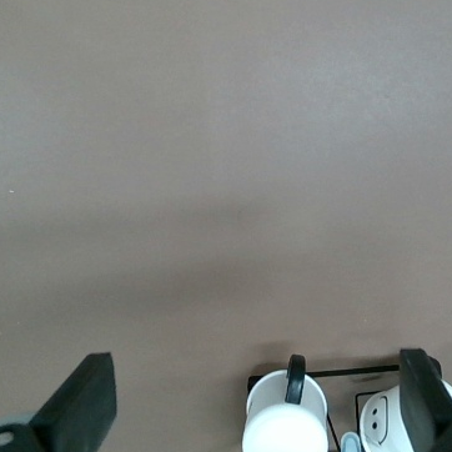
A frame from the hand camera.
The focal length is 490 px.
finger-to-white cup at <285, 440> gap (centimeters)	36.3
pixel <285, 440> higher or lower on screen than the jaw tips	lower
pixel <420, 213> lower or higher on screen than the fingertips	higher
